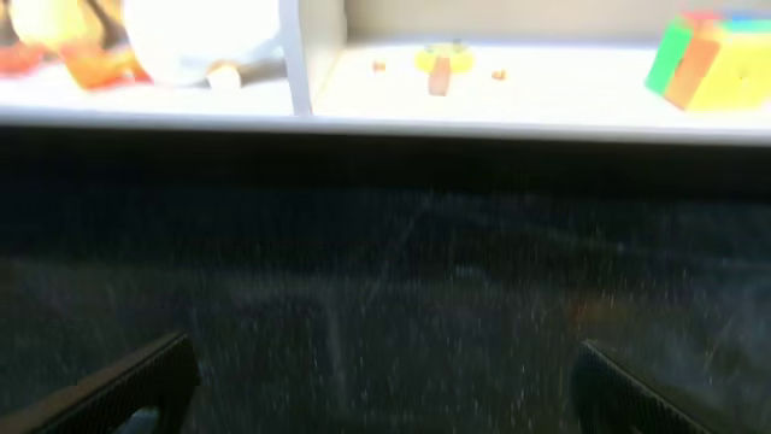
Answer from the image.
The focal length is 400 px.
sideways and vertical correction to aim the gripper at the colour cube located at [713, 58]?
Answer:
Approximately 7.7 in to the right and 1.9 in up.
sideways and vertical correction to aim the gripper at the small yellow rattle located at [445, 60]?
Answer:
Approximately 1.8 in to the right and 1.4 in up.
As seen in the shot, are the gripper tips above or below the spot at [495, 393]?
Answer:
In the shot, the gripper tips are above the spot at [495, 393].
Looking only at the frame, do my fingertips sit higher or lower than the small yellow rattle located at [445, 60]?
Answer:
The fingertips are lower in the frame.
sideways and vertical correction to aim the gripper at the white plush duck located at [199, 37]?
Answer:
Approximately 5.1 in to the left and 2.2 in up.
